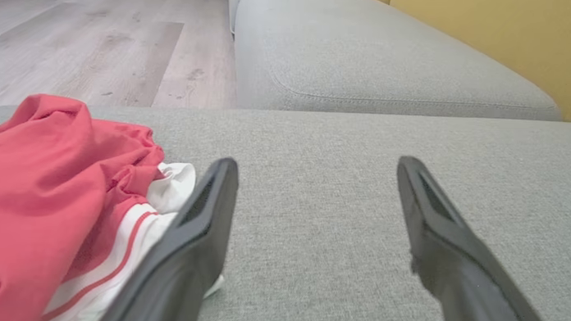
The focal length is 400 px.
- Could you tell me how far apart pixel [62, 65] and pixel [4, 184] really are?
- 153.1 cm or so.
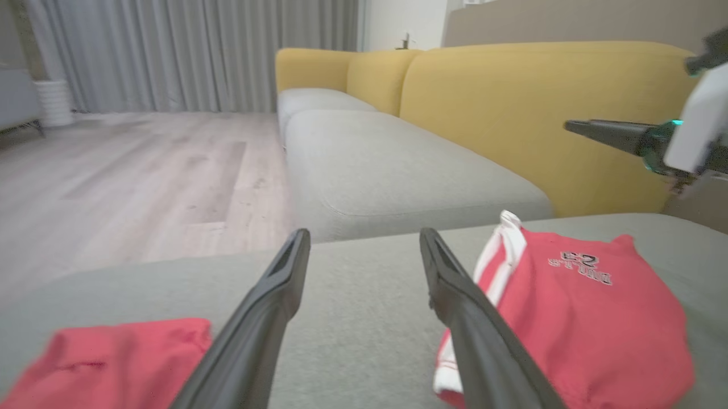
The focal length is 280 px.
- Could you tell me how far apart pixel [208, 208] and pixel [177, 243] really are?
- 25.5 cm or so.
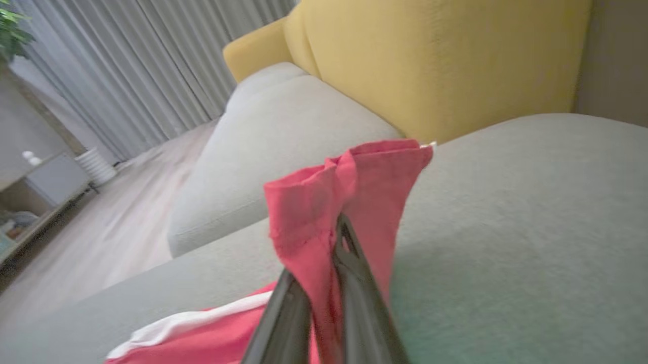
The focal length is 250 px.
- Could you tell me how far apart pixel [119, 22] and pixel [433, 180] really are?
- 383.9 cm or so.
